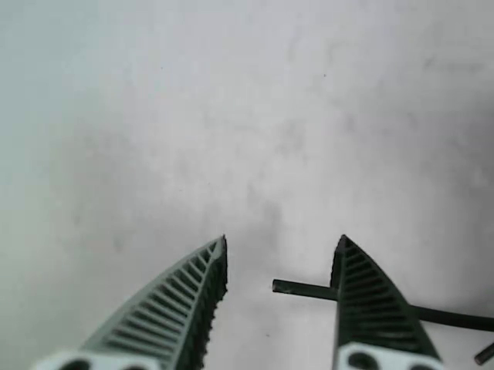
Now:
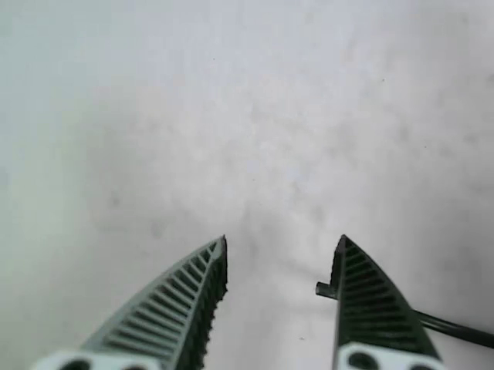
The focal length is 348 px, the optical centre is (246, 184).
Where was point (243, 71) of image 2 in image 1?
[193, 78]
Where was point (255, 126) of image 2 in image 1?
[209, 132]
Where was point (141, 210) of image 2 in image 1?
[104, 225]
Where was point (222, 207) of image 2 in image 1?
[183, 215]
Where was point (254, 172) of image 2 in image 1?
[211, 177]
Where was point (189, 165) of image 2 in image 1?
[148, 176]
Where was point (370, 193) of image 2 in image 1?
[322, 187]
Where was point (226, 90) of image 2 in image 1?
[178, 98]
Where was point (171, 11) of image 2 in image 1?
[119, 24]
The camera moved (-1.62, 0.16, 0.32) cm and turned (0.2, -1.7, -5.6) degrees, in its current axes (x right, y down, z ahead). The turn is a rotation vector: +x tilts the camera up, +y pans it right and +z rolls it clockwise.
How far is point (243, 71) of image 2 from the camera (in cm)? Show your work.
Match in image 1: (193, 78)
Lens distortion: small
With the camera's turn undone = (193, 78) rotated by (-0.2, 1.7, 5.6) degrees = (214, 76)
Shift in x = 214 − 243 = -29 px
Pixels from centre = 214 − 246 = -32 px
Depth = (focal length × move right − pixels from centre × move ahead) ÷ shift = (348 × (-1.62) − (-32) × 0.32) ÷ (-29) = (-563.76 − (-10.24)) ÷ (-29) = -553.52 ÷ (-29) = 19.1 cm
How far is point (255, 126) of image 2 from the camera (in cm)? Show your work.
Match in image 1: (209, 132)
Lens distortion: small
With the camera's turn undone = (209, 132) rotated by (-0.2, 1.7, 5.6) degrees = (225, 131)
Shift in x = 225 − 255 = -30 px
Pixels from centre = 225 − 246 = -21 px
Depth = (focal length × move right − pixels from centre × move ahead) ÷ shift = (348 × (-1.62) − (-21) × 0.32) ÷ (-30) = (-563.76 − (-6.72)) ÷ (-30) = -557.04 ÷ (-30) = 18.6 cm
